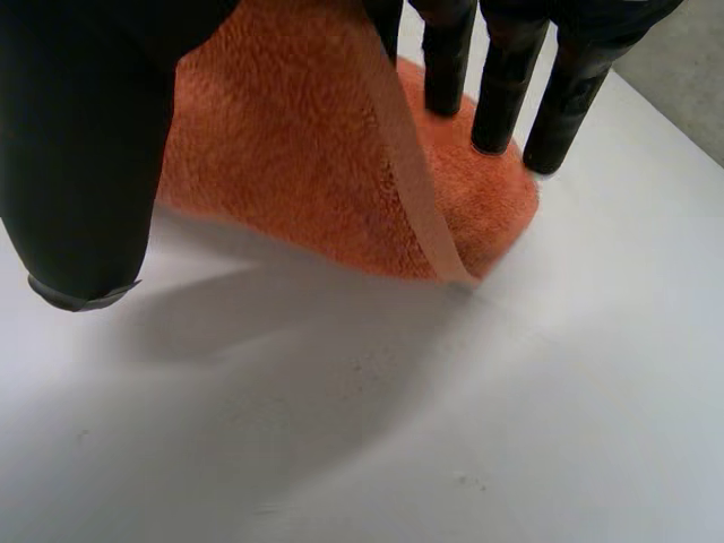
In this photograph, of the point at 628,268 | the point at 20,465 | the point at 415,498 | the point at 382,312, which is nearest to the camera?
the point at 20,465

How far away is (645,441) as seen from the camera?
0.185 m

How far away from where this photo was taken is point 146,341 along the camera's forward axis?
12.6 centimetres

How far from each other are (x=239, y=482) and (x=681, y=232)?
36.1 cm

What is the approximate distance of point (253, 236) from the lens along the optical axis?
164 millimetres

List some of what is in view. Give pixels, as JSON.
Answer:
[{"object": "towel", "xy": [295, 170]}]

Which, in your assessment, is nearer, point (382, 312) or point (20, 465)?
point (20, 465)

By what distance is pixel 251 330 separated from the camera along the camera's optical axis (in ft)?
0.464

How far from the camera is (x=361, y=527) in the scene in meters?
0.121

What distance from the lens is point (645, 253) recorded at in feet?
0.937

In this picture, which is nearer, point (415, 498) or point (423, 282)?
point (415, 498)

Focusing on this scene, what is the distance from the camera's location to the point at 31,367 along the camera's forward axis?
0.111 meters

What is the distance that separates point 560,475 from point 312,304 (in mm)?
107

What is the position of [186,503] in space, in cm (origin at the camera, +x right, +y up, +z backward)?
(-4.2, -5.8, -10.8)

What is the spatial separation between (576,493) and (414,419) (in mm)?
66

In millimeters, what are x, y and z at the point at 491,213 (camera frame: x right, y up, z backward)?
(69, 28, -232)

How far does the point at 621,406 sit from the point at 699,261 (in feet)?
0.625

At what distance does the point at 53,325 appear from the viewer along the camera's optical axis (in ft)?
0.390
